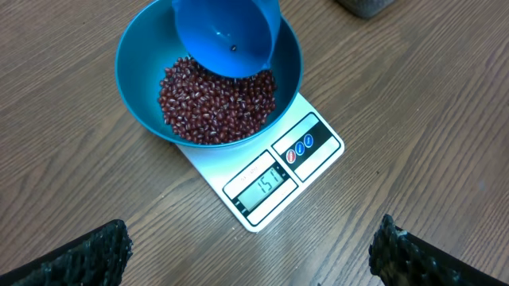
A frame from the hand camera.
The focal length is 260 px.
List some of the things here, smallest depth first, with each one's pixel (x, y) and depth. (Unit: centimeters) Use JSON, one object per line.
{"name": "blue plastic cup", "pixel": [230, 38], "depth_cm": 23.8}
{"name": "teal bowl", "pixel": [150, 44], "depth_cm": 26.5}
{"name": "white digital kitchen scale", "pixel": [256, 179], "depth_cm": 28.7}

